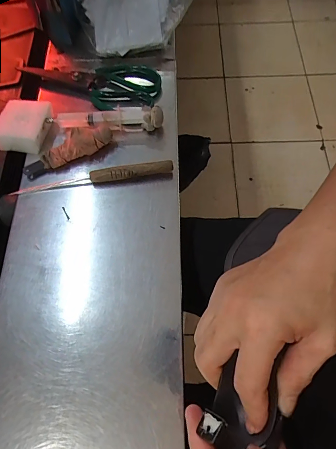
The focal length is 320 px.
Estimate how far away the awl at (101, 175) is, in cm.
39.1
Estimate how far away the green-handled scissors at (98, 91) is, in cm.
47.0
